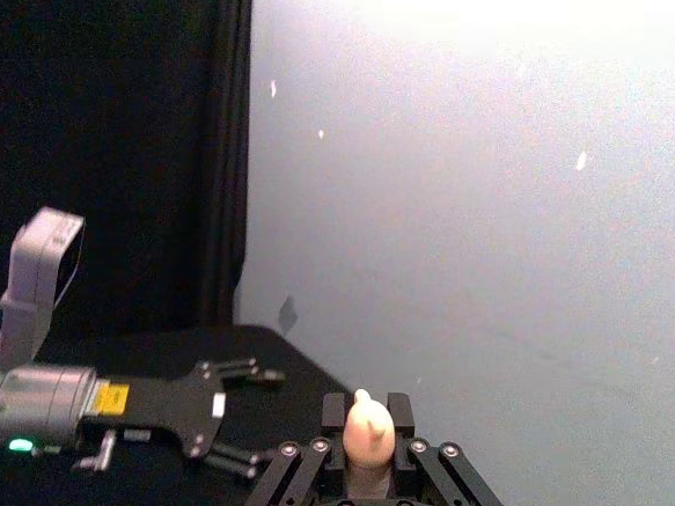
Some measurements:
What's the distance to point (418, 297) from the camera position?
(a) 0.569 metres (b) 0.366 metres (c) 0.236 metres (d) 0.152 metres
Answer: (a)
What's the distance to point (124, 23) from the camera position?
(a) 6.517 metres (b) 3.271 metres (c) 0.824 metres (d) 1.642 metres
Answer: (c)
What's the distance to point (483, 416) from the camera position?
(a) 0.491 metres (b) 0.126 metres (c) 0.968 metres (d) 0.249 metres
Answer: (a)
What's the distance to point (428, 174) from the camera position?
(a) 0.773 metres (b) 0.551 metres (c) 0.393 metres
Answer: (b)
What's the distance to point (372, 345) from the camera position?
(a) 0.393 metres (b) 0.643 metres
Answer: (b)
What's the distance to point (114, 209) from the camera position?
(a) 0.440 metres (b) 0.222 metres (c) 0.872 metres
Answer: (c)
